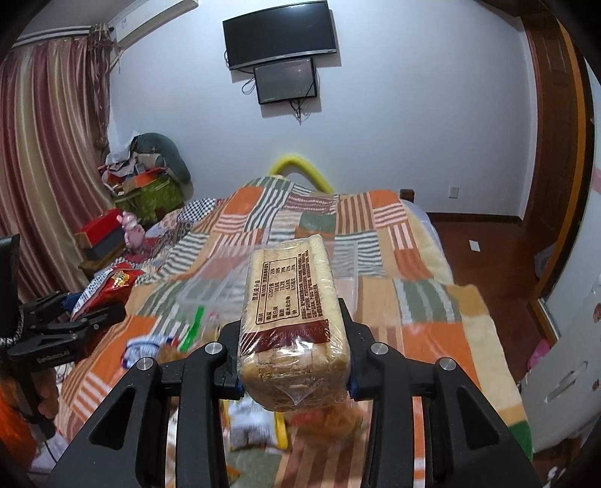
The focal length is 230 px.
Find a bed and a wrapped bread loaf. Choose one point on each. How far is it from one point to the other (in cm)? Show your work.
Bed: at (432, 308), depth ≈ 28.0 cm
Wrapped bread loaf: at (295, 319), depth ≈ 8.2 cm
Difference in the image plane ≈ 20.6 cm
Depth difference = 28.0 − 8.2 = 19.8 cm
Total distance = √(difference in the image plane² + depth difference²) = √(20.6² + 19.8²) = 28.6 cm
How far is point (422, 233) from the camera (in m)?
0.555
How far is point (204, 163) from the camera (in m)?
1.661
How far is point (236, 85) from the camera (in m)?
1.293
